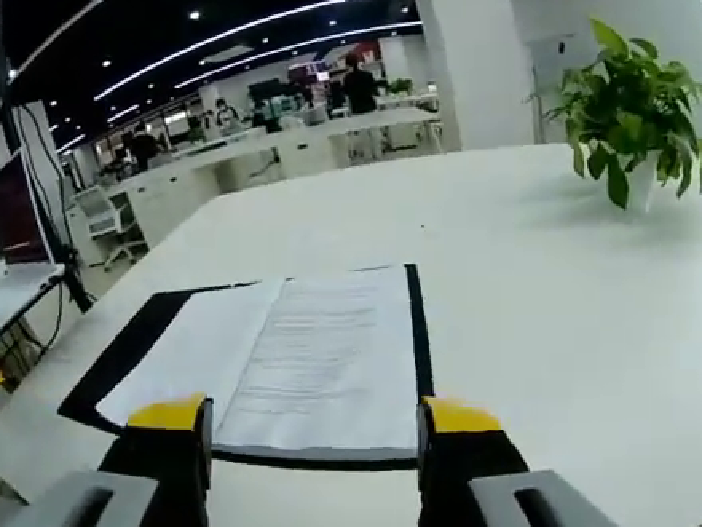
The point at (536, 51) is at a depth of 2.54 metres.
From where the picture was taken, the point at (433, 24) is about 2.28 metres away.
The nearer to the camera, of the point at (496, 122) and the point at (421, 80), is the point at (496, 122).
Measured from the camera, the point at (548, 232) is 0.51 metres away.
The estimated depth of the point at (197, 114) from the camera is 5.23 metres.
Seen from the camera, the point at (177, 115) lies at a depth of 5.15 metres.
